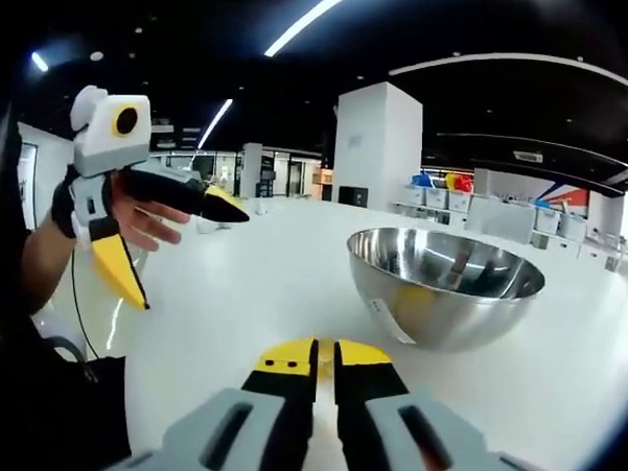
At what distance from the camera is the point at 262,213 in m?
0.903

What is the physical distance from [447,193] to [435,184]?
33.6 centimetres

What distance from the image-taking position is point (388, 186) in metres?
2.861

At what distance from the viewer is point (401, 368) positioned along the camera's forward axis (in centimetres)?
15.1

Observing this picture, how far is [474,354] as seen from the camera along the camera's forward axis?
0.489ft

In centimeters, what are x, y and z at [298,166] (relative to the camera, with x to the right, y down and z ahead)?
(-42.9, -184.5, 570.0)

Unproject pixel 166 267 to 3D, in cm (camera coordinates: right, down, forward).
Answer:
(-24.9, 5.4, 30.8)

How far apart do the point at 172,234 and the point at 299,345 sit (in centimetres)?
19.7

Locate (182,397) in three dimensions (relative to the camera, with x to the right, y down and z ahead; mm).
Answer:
(-95, 114, 103)

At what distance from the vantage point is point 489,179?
590.5 centimetres

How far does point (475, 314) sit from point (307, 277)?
25.8 cm

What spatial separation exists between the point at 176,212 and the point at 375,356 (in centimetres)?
22.7

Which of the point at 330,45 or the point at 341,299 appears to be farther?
the point at 330,45

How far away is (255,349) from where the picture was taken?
172mm

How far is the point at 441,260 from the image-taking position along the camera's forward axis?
0.228 metres

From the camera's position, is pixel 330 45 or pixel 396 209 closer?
pixel 330 45

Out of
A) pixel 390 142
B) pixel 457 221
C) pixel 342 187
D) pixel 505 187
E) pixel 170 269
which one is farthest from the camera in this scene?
pixel 505 187

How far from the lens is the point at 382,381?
0.210 feet

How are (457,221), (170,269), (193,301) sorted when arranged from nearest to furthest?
(193,301), (170,269), (457,221)

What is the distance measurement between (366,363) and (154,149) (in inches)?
307.01

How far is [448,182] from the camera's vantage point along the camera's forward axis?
210.4 cm

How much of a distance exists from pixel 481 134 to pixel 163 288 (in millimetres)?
5736

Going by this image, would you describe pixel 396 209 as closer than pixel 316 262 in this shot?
No
